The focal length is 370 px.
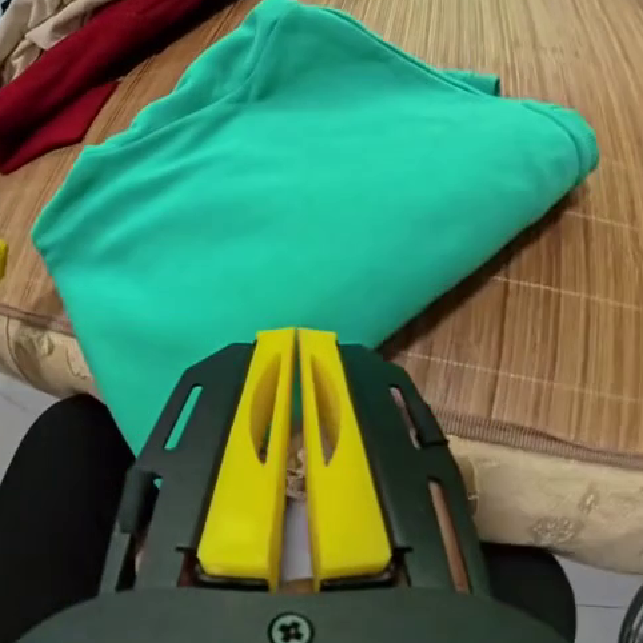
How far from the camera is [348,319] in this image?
23.3 centimetres

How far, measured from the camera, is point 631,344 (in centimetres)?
24.1

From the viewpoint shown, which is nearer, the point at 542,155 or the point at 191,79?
the point at 542,155

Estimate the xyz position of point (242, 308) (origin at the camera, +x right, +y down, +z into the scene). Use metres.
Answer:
(-0.052, -0.009, 0.240)

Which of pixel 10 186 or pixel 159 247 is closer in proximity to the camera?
pixel 159 247

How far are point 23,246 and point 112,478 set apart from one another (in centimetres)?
37.4

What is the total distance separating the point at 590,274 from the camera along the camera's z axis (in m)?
0.27

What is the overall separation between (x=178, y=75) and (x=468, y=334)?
54.6cm

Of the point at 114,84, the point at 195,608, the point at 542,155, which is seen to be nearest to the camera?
the point at 195,608

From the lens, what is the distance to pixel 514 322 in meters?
0.27

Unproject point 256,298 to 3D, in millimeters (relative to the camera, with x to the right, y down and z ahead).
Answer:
(-42, -16, 240)

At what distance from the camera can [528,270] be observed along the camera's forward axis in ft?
0.92

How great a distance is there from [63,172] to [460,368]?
23.92 inches

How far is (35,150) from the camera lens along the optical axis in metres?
0.51

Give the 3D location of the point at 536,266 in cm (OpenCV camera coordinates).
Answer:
(17.9, -4.8, 27.9)

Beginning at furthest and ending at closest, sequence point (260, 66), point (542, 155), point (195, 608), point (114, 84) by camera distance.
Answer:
point (114, 84), point (260, 66), point (542, 155), point (195, 608)

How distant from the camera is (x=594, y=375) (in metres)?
0.24

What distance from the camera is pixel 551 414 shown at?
0.24 metres

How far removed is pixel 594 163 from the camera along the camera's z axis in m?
0.25

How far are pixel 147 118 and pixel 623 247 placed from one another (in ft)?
1.48

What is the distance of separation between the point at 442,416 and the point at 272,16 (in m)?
0.37

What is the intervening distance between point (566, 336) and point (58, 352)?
516 millimetres

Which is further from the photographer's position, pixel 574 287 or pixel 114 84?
pixel 114 84
